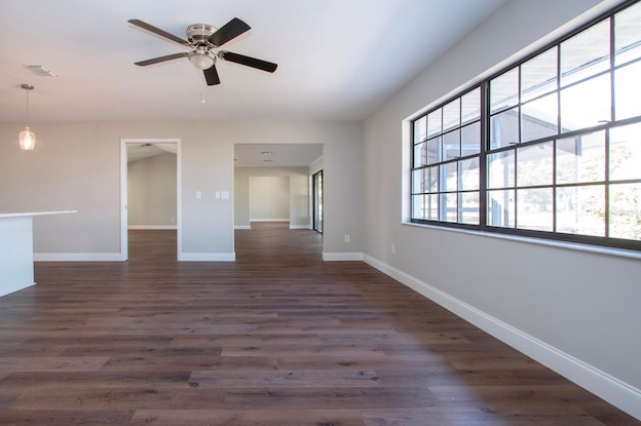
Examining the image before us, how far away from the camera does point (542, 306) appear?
1973mm

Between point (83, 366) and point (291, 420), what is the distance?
4.54 feet

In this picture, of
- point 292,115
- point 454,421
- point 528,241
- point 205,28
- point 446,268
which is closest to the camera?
point 454,421

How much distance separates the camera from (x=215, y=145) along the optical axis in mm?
5480

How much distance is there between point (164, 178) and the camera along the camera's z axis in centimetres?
1213

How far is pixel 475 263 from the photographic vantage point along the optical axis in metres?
2.61

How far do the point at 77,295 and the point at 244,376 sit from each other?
2.76 metres

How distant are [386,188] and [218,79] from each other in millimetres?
2614

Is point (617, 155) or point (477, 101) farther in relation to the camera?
point (477, 101)

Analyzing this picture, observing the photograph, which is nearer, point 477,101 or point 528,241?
point 528,241

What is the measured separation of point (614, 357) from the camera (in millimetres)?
1572

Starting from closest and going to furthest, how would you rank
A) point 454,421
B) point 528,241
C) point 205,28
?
1. point 454,421
2. point 528,241
3. point 205,28

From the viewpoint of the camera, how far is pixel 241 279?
13.7 feet

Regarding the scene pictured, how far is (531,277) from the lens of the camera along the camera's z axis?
206cm

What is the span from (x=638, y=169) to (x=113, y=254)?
6.60 metres

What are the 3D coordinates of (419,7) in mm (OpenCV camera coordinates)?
(719, -1492, 2292)

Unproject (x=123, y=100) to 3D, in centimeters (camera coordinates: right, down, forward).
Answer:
(-268, -154, 426)

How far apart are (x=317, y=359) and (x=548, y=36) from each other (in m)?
2.48

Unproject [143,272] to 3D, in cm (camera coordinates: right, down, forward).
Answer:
(-260, 87, 460)

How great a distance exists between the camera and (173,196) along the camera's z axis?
40.0 ft

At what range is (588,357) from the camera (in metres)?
1.70

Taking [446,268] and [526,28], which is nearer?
[526,28]

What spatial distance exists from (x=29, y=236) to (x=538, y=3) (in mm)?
5520
